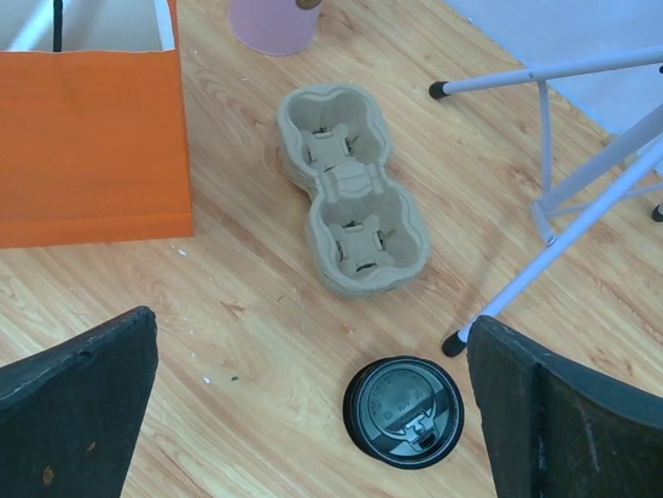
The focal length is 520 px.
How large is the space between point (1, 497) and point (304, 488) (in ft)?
1.369

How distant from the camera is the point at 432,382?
1.470ft

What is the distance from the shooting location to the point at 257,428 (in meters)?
0.467

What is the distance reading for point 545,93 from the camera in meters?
0.519

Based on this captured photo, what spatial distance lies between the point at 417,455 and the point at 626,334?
31.2cm

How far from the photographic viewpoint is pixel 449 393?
444mm

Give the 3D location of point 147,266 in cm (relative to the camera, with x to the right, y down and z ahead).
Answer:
(-17.7, 1.7, 49.7)

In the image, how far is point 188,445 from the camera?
45.0 centimetres

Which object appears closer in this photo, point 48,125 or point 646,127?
point 48,125

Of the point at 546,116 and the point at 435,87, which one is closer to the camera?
the point at 546,116

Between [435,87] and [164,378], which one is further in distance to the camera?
[435,87]

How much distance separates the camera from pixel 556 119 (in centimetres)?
67.5

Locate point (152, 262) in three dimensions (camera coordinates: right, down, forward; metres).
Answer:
(-0.173, 0.014, 0.499)

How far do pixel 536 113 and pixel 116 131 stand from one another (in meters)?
0.539

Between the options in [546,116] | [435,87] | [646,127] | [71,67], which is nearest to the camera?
[71,67]

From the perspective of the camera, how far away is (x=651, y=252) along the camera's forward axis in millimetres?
632

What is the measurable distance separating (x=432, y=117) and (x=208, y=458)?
17.79 inches

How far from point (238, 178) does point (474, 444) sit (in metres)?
0.360

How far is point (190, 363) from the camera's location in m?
0.474

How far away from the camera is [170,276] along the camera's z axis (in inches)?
19.63

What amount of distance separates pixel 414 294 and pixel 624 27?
389 millimetres

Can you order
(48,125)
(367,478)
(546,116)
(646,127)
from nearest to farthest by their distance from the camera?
(48,125) → (646,127) → (367,478) → (546,116)

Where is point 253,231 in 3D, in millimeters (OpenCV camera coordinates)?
(-81, -18, 532)
